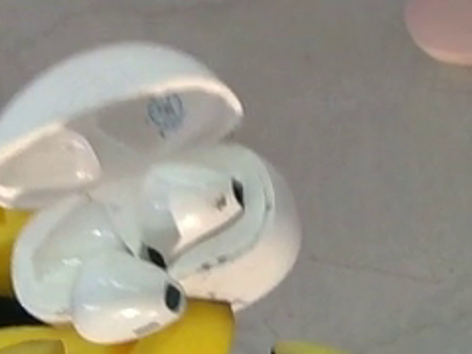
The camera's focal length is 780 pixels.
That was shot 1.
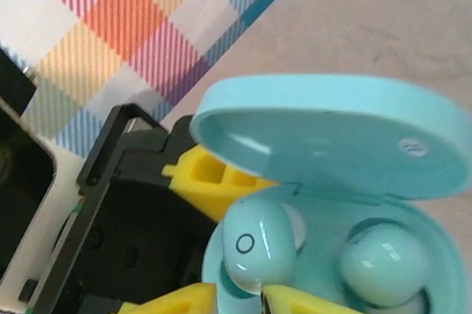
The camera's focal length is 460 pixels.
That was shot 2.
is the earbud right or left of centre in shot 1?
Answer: left
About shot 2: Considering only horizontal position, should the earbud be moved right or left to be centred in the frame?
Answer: left
